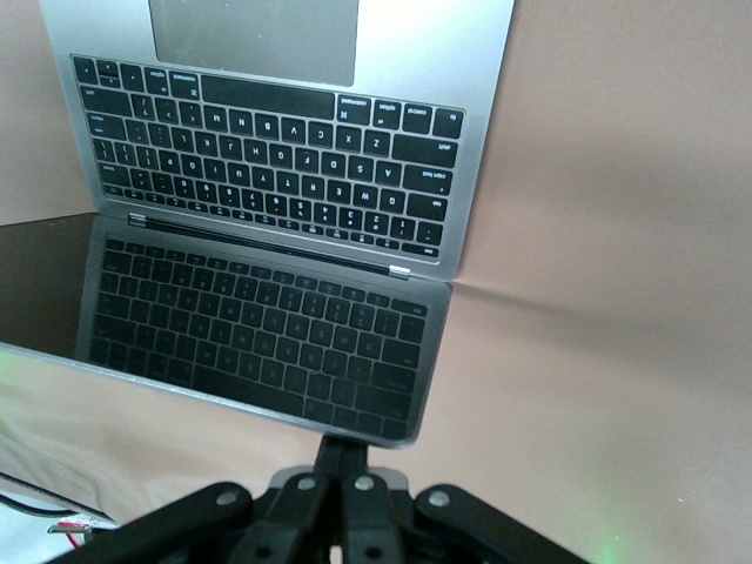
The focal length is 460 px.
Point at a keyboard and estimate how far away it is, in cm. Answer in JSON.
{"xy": [324, 165], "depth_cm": 30.7}
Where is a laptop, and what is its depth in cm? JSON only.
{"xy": [280, 152], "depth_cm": 31.0}
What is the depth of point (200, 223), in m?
0.35
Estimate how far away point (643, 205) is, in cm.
27.8
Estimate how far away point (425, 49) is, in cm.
25.9
